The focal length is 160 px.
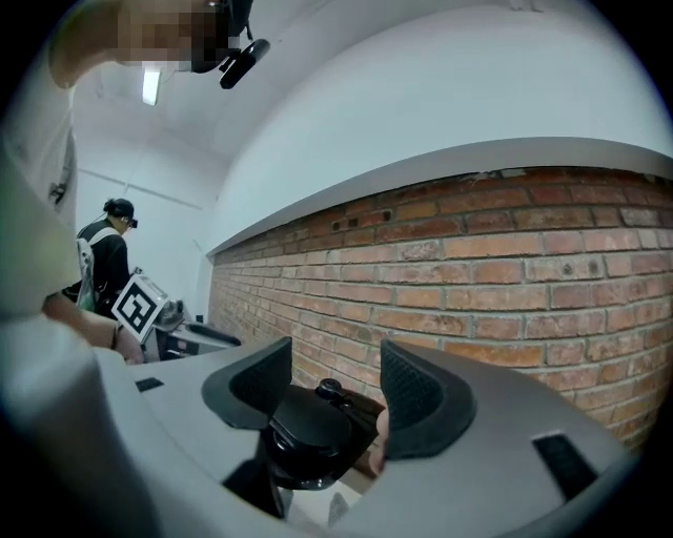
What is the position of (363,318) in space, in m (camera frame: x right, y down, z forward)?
(0.075, 0.156, 0.435)

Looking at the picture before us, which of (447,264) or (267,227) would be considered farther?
(267,227)

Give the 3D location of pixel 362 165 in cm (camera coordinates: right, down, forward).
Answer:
(6.4, -24.8, 36.0)

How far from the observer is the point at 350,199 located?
0.483 m

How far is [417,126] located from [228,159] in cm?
334.4

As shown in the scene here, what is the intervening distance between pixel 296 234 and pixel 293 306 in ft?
1.087

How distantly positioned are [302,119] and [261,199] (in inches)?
20.43

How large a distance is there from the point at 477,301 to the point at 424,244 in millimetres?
182

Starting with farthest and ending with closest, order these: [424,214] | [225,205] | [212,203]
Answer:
[212,203], [225,205], [424,214]

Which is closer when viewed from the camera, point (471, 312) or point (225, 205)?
point (471, 312)

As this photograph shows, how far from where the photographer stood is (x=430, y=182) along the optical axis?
0.380 metres

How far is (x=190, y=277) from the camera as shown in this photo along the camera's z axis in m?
1.913

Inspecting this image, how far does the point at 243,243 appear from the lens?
1263mm

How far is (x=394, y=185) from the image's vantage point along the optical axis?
1.272ft

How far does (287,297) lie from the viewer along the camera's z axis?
0.683 metres

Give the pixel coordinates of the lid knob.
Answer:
(329, 387)

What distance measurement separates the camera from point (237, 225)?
0.974m

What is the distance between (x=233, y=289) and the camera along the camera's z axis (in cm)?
122.5
